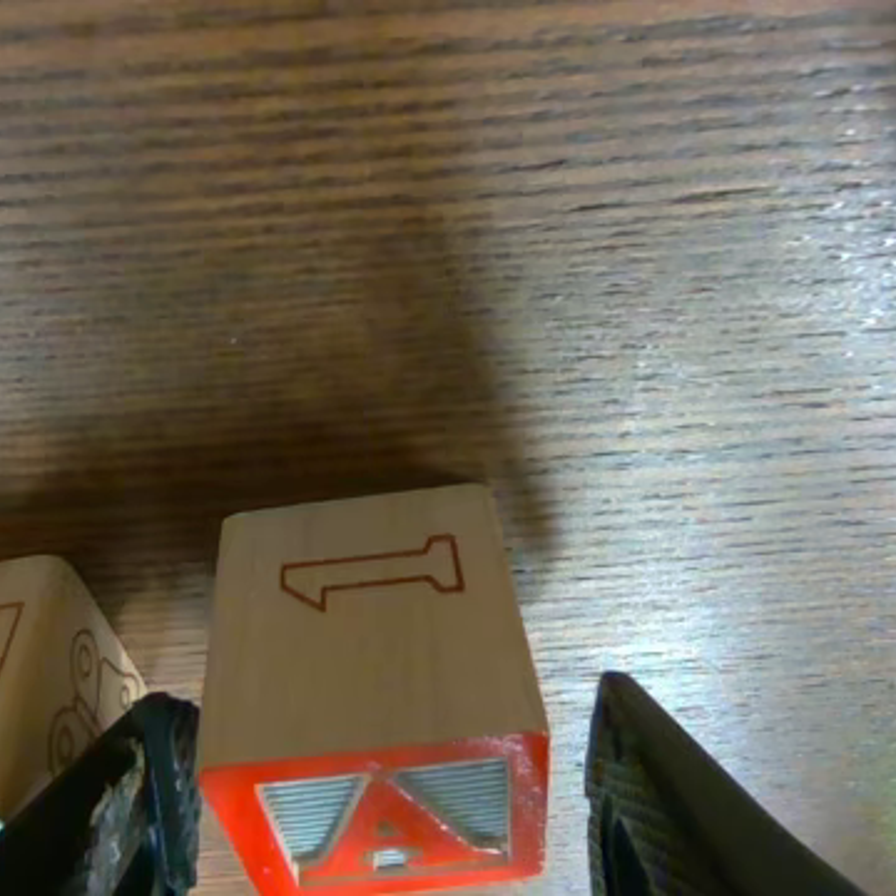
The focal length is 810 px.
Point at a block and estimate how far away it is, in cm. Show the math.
Pixel: (372, 735)
Opposite edges: (202, 718), (533, 676)
Span in pixels = sqrt((533 - 202)^2 + (718 - 676)^2) = 334 px
Actual span: about 3.0 cm
Distance = focal length * actual span / span in pixels = 810 * 3.0 / 334 = 7.3 cm
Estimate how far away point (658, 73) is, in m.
0.06
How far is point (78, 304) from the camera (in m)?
0.07
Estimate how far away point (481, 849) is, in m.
0.08
